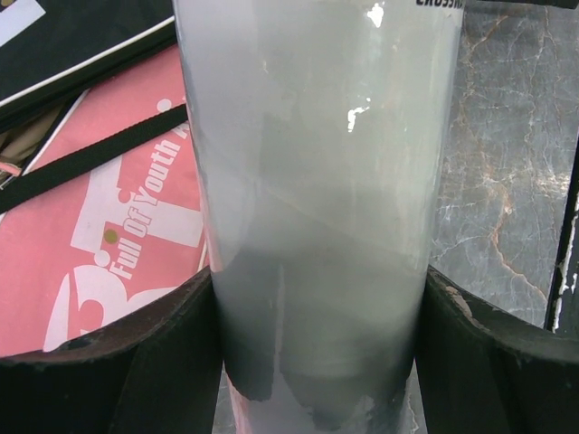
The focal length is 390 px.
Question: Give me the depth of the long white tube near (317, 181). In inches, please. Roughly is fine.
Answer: approximately 3 inches

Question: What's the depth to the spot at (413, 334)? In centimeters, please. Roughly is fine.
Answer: approximately 11 centimeters

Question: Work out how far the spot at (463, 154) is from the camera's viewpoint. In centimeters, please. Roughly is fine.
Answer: approximately 31 centimeters

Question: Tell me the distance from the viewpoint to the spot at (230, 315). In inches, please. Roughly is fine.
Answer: approximately 4 inches

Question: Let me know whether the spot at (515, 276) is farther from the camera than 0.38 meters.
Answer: no

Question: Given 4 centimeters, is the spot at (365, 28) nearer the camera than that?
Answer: no

